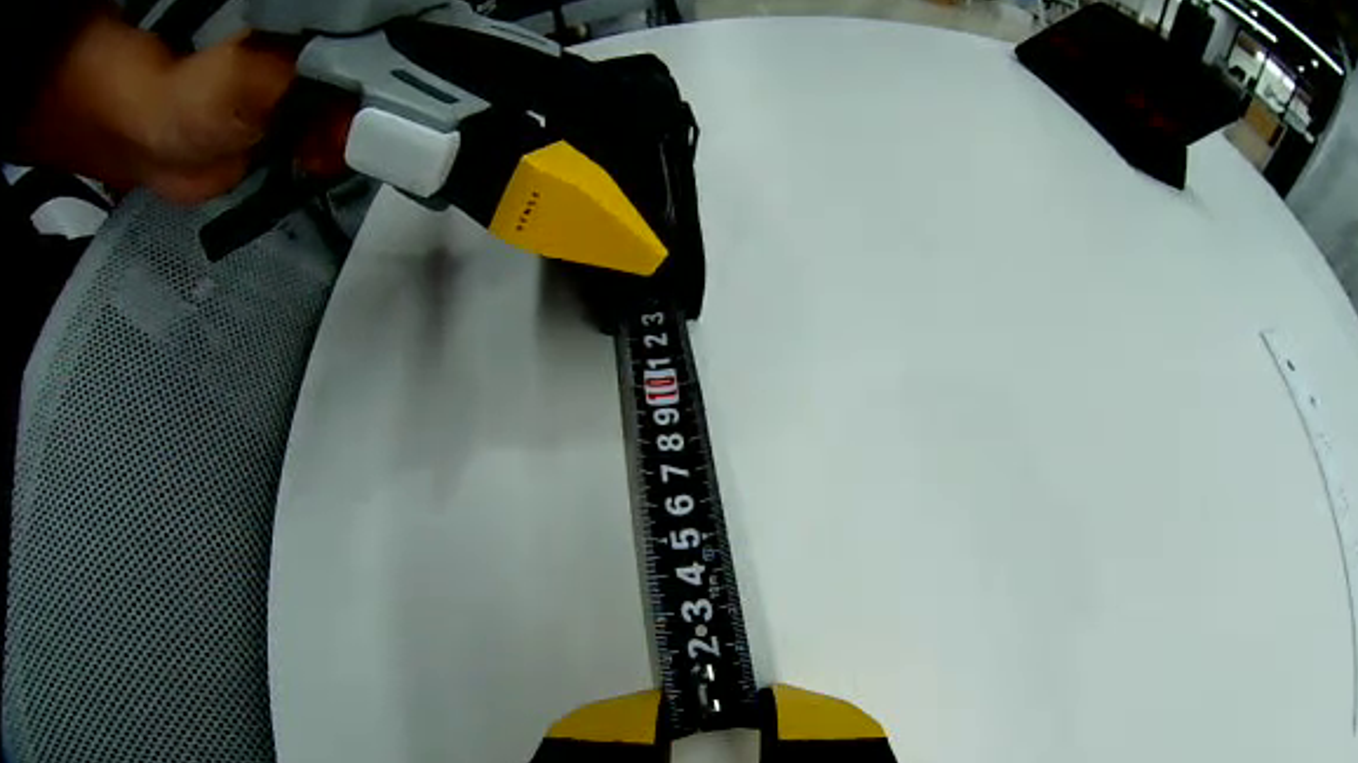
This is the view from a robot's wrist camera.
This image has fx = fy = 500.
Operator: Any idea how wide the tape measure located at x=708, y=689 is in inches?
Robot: 0.9 inches
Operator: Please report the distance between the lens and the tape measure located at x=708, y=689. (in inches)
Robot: 4.1 inches
